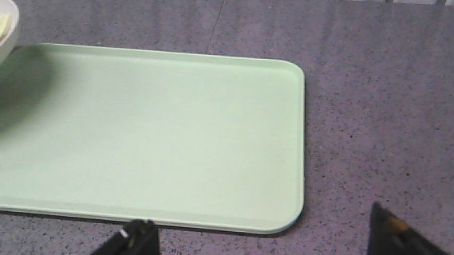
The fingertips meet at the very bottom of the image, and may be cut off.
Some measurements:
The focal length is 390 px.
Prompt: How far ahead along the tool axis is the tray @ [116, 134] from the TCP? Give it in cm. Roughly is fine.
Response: 29

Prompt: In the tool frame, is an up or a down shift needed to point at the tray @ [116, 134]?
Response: down

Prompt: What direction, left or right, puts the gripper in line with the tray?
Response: left

